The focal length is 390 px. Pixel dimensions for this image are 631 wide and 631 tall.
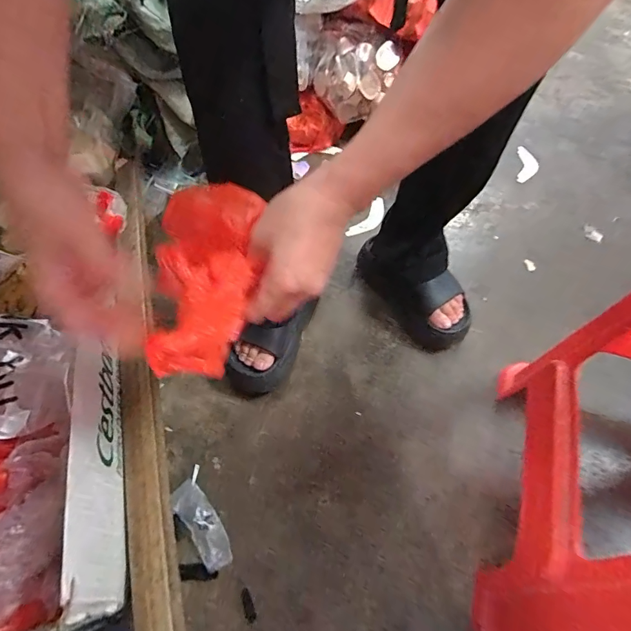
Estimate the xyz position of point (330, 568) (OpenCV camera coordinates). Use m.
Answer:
(0.019, 0.325, 0.502)

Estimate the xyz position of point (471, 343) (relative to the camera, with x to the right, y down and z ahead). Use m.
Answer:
(0.270, 0.048, 0.675)

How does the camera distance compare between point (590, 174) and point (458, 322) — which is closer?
point (458, 322)

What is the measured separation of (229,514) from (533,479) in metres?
0.380

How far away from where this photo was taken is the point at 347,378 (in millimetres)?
659

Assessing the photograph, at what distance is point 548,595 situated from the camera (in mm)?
353

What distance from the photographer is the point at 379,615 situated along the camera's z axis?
0.476 meters

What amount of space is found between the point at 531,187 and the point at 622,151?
0.284m

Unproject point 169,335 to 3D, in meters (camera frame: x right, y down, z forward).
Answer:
(-0.095, 0.013, 0.255)

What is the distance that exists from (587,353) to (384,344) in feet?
1.006

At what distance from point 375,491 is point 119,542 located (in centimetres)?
32.1

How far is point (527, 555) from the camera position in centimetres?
39.2

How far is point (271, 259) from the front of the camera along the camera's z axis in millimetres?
281

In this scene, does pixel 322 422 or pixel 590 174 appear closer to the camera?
pixel 322 422

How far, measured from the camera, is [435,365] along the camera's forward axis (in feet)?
2.161

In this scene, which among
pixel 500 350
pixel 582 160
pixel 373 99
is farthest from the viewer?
pixel 582 160

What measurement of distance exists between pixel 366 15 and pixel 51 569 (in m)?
1.052

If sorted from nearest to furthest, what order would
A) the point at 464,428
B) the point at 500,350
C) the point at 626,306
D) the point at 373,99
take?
the point at 626,306
the point at 464,428
the point at 500,350
the point at 373,99

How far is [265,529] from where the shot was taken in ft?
1.711

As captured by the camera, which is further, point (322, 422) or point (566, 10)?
point (322, 422)

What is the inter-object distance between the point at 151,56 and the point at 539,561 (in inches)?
37.09

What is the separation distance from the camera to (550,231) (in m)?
0.826

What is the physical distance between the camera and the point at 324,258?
29.5 centimetres
